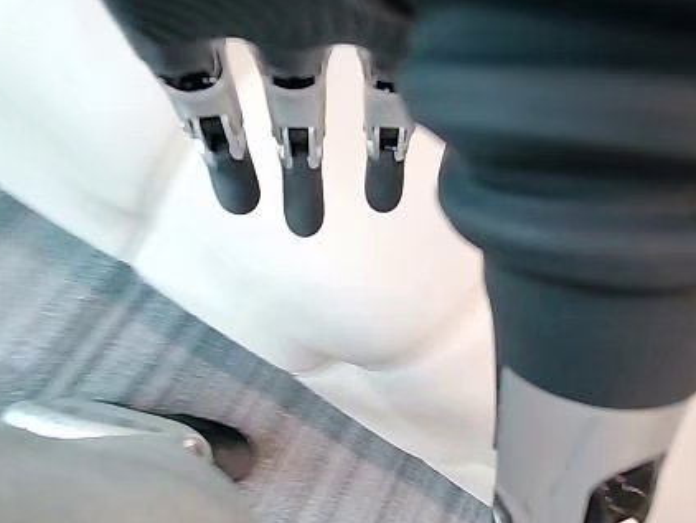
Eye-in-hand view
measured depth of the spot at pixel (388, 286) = 11 in
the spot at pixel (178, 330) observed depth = 23 in
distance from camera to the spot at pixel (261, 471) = 22 in
